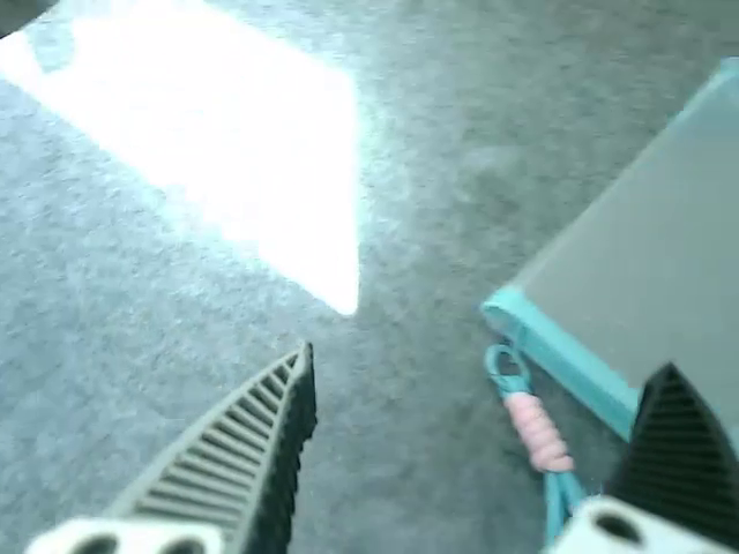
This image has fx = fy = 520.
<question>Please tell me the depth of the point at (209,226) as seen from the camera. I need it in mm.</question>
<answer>The camera is 230 millimetres from the point at (209,226).</answer>
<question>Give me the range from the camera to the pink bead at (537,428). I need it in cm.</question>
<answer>Maybe 20.4 centimetres.</answer>
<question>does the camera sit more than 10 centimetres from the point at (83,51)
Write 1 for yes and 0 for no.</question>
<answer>1</answer>
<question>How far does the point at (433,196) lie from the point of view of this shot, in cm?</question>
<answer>About 23.9 centimetres from the camera.</answer>
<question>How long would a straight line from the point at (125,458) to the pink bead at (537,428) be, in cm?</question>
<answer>roughly 16.1 centimetres</answer>
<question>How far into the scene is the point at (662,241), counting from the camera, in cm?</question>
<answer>The depth is 24.2 centimetres.</answer>
